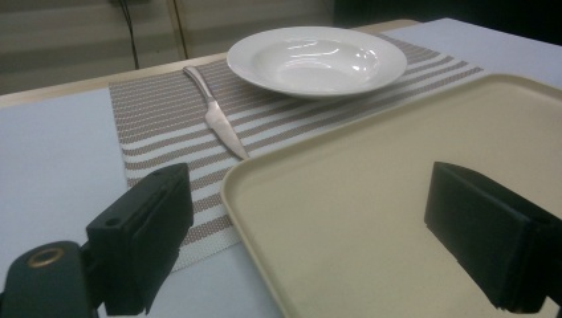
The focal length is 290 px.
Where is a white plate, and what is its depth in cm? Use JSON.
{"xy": [313, 62], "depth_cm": 39.7}
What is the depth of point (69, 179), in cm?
23.2
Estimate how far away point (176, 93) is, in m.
0.35
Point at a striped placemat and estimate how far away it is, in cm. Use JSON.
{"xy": [166, 137], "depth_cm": 27.7}
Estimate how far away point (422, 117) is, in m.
0.29
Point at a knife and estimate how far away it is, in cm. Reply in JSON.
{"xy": [215, 117], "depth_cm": 29.6}
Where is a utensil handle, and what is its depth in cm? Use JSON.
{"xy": [190, 69], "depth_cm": 38.5}
